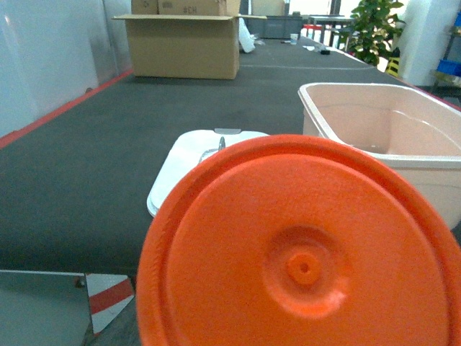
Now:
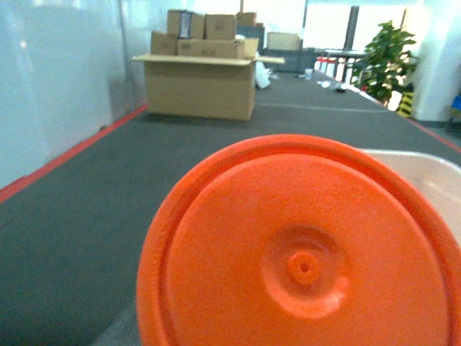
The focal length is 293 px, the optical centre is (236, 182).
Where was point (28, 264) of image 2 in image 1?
[30, 194]
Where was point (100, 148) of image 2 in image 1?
[88, 106]
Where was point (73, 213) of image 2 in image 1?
[67, 156]
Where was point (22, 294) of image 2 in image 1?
[28, 216]
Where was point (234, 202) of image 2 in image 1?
moved
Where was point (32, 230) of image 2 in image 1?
[30, 170]
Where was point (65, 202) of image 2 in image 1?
[59, 148]
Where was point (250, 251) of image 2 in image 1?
moved
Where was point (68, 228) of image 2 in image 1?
[63, 168]
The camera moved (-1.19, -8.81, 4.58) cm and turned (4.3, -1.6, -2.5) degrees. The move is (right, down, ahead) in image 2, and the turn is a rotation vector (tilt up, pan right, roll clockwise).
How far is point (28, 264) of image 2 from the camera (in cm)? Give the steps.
Match in image 1: (30, 194)
Lens distortion: small
Without the rotation = (30, 194) rotated by (-4.3, 1.6, 2.5) degrees = (40, 207)
Shift in y = 207 - 264 = -57 px
Pixels from centre = 207 - 182 = 25 px
Depth = (focal length · move down - pixels from centre · move ahead) / shift = (293 · (-8.81) - 25 · 4.58) / (-57) = (-2581.33 - 114.5) / (-57) = -2695.83 / (-57) = 47.3 cm
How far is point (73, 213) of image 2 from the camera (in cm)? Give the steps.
Match in image 1: (67, 156)
Lens distortion: small
Without the rotation = (67, 156) rotated by (-4.3, 1.6, 2.5) degrees = (79, 171)
Shift in y = 171 - 213 = -42 px
Pixels from centre = 171 - 182 = -11 px
Depth = (focal length · move down - pixels from centre · move ahead) / shift = (293 · (-8.81) - (-11) · 4.58) / (-42) = (-2581.33 - (-50.38)) / (-42) = -2530.95 / (-42) = 60.3 cm
